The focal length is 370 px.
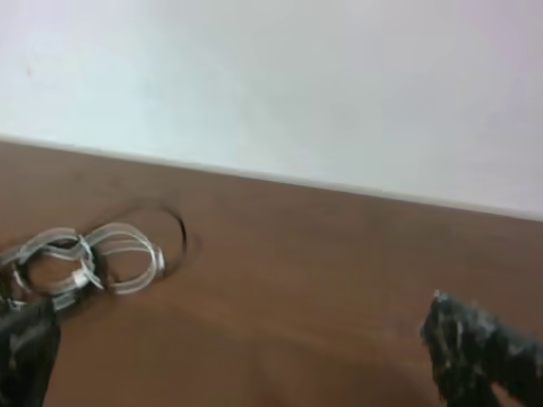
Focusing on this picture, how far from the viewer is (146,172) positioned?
2.167ft

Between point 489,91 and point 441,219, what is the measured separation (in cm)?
18.4

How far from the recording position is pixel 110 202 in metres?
0.56

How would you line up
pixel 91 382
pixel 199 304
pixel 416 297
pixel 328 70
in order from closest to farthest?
pixel 91 382 < pixel 199 304 < pixel 416 297 < pixel 328 70

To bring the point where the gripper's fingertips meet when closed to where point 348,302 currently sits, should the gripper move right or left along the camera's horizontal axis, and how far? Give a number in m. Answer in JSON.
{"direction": "right", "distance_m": 0.093}

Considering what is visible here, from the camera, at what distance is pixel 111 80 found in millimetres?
655

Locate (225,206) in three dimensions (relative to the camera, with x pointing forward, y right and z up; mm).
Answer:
(568, -72, -4)

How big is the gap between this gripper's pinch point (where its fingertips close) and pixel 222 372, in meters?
0.26

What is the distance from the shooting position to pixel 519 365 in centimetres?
6.8

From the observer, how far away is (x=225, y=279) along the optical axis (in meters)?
0.42

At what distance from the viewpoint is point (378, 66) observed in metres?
0.53

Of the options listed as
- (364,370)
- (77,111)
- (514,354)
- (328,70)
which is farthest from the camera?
(77,111)

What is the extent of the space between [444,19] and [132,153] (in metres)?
0.56

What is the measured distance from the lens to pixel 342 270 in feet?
1.48

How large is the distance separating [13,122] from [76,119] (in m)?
0.19

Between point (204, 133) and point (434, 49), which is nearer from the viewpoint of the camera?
point (434, 49)

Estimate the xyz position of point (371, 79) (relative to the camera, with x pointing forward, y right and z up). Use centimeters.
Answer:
(54.3, 14.3, 17.8)

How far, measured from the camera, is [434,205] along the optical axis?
596 millimetres

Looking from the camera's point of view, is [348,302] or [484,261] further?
[484,261]

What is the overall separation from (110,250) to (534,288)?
1.662ft

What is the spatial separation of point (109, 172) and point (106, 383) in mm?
442

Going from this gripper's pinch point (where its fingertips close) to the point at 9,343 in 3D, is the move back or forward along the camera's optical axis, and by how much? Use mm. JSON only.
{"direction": "back", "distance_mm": 25}

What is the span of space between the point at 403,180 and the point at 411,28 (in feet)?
0.71

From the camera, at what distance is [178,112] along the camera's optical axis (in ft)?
2.12

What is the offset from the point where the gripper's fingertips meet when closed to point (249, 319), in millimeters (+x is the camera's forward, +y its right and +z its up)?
(282, -13, -85)

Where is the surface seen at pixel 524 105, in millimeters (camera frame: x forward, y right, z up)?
(509, 328, 128)

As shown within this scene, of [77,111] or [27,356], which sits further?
[77,111]
